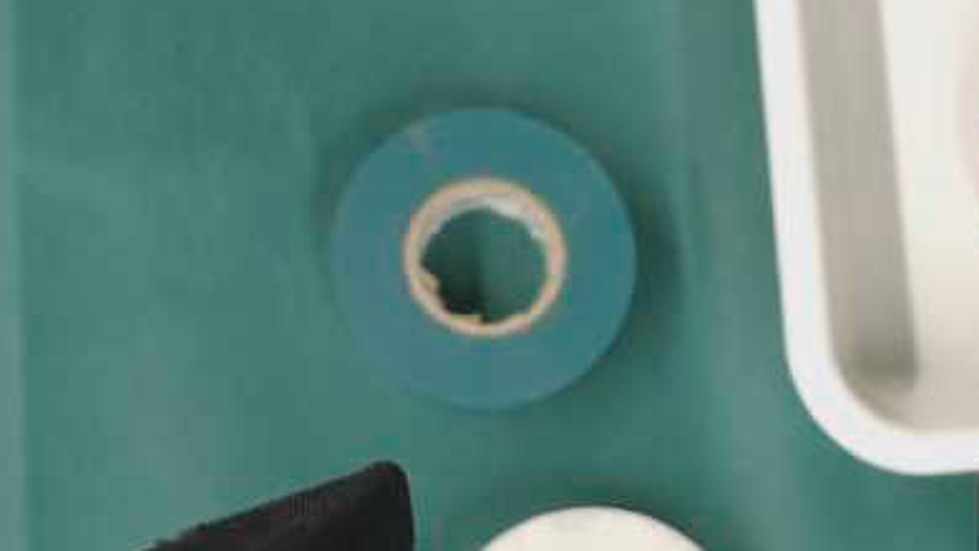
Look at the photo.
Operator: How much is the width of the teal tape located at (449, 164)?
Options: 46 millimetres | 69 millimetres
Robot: 69 millimetres
